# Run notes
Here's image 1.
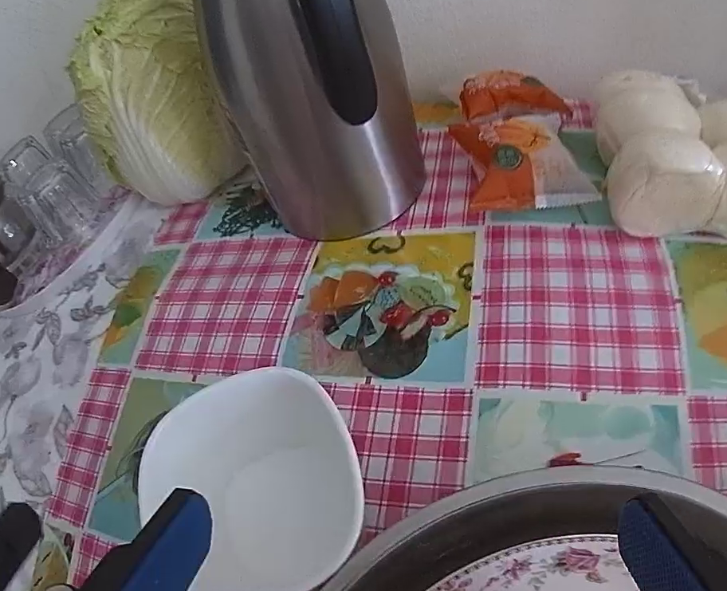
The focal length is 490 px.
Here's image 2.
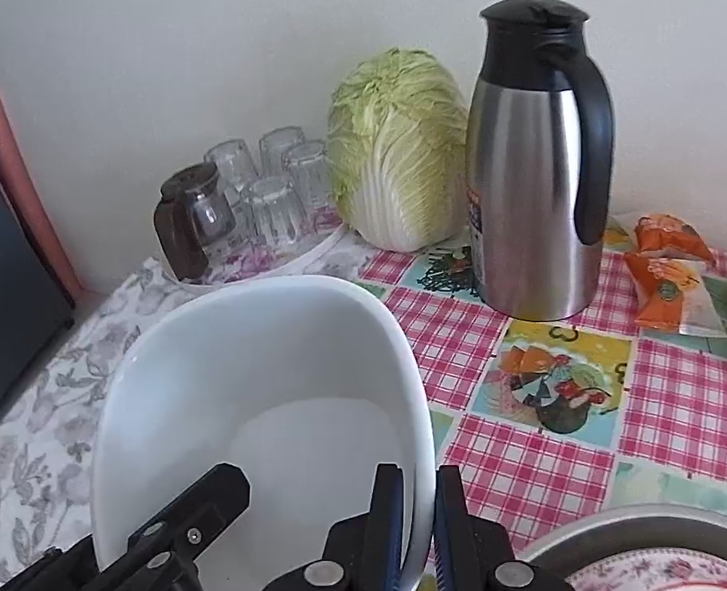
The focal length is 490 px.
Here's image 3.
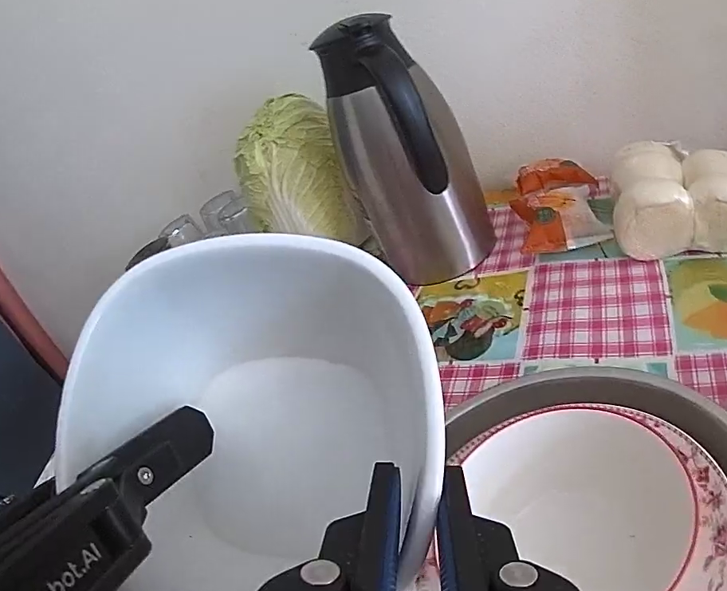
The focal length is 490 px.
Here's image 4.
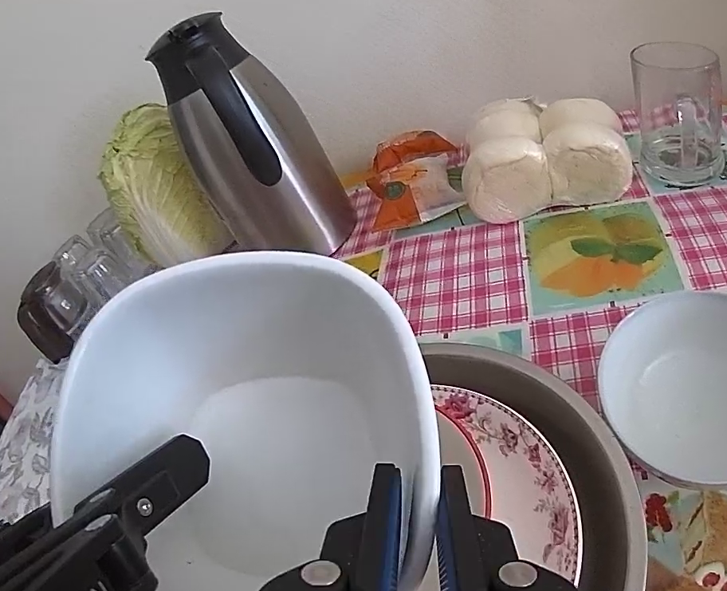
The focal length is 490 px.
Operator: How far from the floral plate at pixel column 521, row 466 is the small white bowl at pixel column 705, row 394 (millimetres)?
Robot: 110 mm
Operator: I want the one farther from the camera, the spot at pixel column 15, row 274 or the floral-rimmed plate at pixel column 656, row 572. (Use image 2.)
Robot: the spot at pixel column 15, row 274
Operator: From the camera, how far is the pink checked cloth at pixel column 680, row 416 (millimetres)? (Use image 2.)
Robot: 314 mm
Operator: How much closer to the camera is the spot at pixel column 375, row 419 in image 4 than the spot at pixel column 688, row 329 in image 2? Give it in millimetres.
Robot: 211 mm
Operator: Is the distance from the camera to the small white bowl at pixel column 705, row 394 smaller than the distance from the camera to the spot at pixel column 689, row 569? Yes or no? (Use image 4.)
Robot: no
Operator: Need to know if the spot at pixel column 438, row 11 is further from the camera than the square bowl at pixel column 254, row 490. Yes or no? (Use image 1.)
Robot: yes
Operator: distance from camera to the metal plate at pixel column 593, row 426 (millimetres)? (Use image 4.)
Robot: 192 mm
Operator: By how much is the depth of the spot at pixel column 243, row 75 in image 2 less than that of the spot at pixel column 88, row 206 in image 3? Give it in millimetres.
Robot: 271 mm
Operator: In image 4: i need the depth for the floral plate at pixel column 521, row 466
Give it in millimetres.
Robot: 212 mm
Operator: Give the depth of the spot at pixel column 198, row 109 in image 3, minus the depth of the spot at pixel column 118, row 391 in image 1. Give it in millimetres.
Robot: 375 mm
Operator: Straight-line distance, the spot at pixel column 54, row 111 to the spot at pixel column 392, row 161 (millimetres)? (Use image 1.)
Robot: 514 mm
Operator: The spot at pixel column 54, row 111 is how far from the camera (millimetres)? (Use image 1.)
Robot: 536 mm
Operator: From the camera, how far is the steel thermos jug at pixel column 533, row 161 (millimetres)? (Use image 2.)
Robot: 341 mm
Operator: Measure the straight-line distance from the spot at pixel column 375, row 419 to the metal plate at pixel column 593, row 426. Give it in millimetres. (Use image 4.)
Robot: 108 mm
